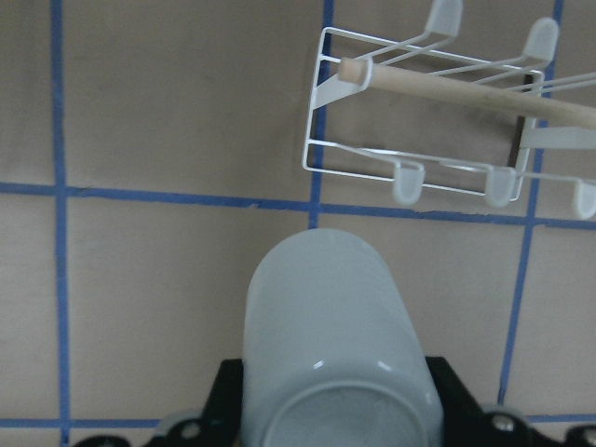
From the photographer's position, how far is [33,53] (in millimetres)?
377

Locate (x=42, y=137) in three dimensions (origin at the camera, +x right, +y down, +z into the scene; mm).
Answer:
(-232, -78, 390)

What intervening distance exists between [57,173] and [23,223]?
2.22 inches

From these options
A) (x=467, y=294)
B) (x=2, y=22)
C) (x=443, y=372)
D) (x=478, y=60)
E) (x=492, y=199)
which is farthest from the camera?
(x=467, y=294)

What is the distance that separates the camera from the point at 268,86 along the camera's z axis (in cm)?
40.8

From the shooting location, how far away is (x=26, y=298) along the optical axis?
41.2cm

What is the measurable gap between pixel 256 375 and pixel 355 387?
0.029 meters

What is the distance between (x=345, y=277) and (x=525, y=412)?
485 mm

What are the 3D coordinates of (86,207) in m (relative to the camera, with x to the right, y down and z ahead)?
(-0.200, -0.015, 0.405)

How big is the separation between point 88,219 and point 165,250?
0.250 feet

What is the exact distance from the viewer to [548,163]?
1.507ft

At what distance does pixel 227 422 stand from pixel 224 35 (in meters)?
0.361

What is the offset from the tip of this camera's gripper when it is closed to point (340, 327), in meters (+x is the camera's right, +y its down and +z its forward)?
(0.000, -0.028, -0.037)

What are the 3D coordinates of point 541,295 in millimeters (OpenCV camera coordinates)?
(271, 81, 485)

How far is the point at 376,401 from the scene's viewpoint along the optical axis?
11.3 centimetres

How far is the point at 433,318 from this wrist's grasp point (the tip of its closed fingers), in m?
0.343

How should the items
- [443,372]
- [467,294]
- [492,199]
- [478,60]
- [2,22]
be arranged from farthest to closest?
[467,294] > [478,60] > [2,22] > [492,199] > [443,372]

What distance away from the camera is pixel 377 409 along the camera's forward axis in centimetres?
11.4

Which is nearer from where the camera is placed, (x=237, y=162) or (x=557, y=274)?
(x=237, y=162)

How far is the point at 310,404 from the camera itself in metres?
0.113

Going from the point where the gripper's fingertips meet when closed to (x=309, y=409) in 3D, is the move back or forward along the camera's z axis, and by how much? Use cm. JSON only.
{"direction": "back", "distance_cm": 4.7}

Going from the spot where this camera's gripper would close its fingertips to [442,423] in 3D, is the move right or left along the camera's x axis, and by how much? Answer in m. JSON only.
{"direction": "right", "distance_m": 0.029}

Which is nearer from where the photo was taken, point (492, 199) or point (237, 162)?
point (492, 199)

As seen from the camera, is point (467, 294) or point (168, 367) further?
point (467, 294)

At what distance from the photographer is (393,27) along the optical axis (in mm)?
414

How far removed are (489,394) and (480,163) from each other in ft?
0.875

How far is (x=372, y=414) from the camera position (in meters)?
0.114
